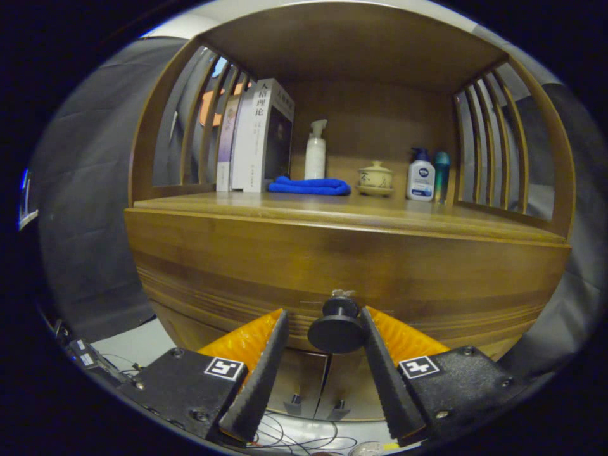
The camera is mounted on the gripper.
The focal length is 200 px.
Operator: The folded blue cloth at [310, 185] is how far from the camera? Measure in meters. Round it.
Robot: Around 0.35 m.
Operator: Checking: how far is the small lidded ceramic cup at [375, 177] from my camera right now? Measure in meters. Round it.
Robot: Around 0.38 m.
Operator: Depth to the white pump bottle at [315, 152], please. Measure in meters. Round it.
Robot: Around 0.42 m.
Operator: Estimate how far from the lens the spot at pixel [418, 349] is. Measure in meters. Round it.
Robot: Around 0.07 m.
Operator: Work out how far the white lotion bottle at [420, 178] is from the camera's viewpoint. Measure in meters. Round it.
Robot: Around 0.39 m.
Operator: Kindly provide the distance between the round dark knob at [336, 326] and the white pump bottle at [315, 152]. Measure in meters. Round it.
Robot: Around 0.41 m.
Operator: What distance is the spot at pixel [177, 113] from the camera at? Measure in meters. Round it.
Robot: Around 0.77 m.
